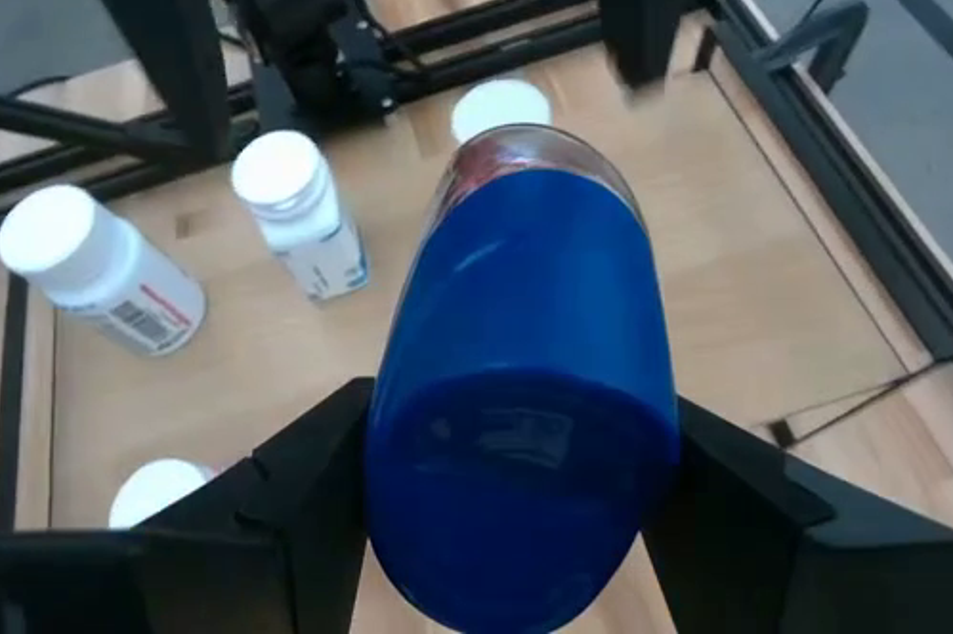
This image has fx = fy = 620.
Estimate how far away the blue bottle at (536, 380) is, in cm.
7.9
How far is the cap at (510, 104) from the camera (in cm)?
28.4
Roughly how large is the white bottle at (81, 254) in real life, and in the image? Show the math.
Real size ≈ 10.3 cm
Endpoints: (16, 204), (187, 338)
Size in pixels = √((187 − 16)² + (338 − 204)²) = 217 px
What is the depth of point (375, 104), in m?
0.547
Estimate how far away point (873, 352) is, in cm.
27.8
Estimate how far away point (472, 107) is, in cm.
28.8
